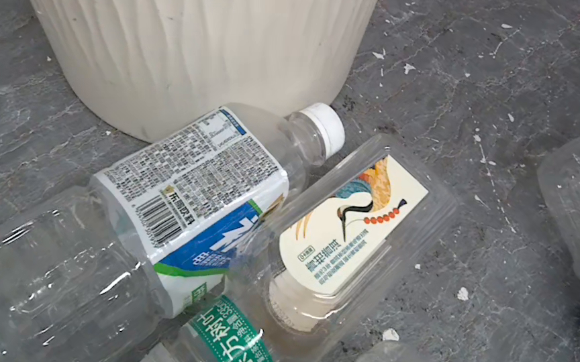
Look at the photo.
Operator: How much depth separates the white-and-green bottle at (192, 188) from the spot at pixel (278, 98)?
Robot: Approx. 6.3 centimetres
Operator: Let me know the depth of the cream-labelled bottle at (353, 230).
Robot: Approx. 20.0 centimetres
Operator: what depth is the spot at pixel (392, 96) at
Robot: Approx. 33.4 centimetres
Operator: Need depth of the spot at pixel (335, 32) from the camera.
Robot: Approx. 24.1 centimetres
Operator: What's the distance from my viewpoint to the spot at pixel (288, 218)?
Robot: Approx. 20.5 centimetres
